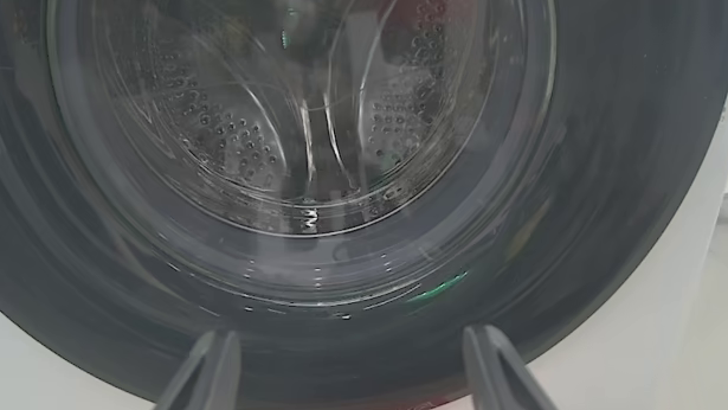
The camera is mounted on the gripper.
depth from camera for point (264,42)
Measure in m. The camera is 0.370 m from point (264,42).
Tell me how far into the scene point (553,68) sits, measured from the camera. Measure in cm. Looks like 35.1 cm.
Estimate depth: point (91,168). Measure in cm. 35.8 cm from the camera.
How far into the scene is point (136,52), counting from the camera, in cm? It's 35.2 cm away.
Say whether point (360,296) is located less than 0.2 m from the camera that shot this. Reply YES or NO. NO
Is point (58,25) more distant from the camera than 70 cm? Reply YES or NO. NO
